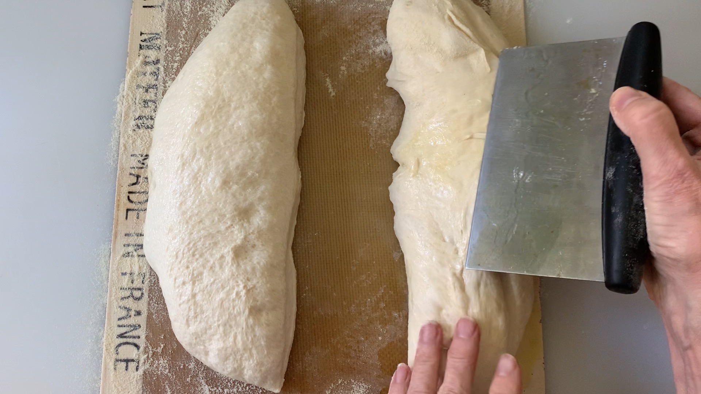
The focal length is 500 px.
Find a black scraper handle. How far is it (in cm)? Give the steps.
Location: (627, 169)
Edges: (616, 291), (641, 22)
Apparent size = √((641 - 616)² + (291 - 22)²) = 270 px
Actual size ≈ 15.0 cm
Distance = focal length × actual size / apparent size = 500 × 15.0 / 270 = 27.8 cm
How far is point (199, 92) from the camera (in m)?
0.36
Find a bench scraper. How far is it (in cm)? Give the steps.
Location: (564, 162)
Edges: (547, 274), (585, 43)
Apparent size = √((585 - 547)² + (274 - 43)²) = 234 px
Actual size ≈ 14.2 cm
Distance = focal length × actual size / apparent size = 500 × 14.2 / 234 = 30.3 cm
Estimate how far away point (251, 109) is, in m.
0.36
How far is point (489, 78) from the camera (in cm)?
34.3
